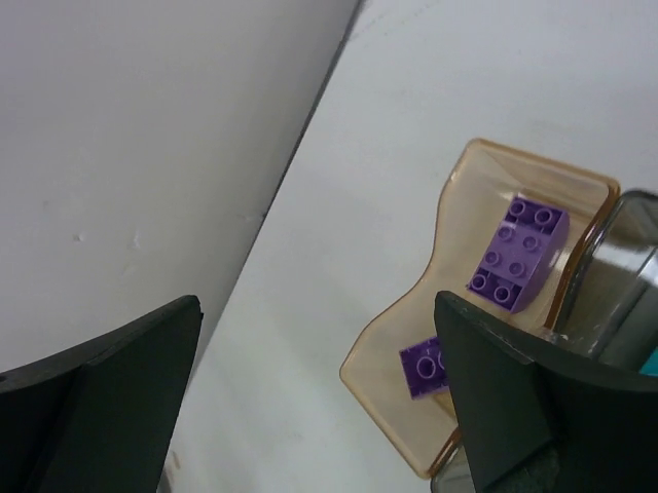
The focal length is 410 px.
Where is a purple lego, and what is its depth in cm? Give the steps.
Position in the image: (528, 240)
Edges: (495, 303), (547, 206)
Size in pixels = sqrt((547 - 495)**2 + (303 - 206)**2) = 110 px
Physical size ~ 6.0 cm
Distance from the camera = focal length * physical size / size in pixels = 410 * 6.0 / 110 = 22.4 cm
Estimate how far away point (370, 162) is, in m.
0.369
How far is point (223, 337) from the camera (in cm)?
48.7
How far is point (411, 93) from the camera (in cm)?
35.2
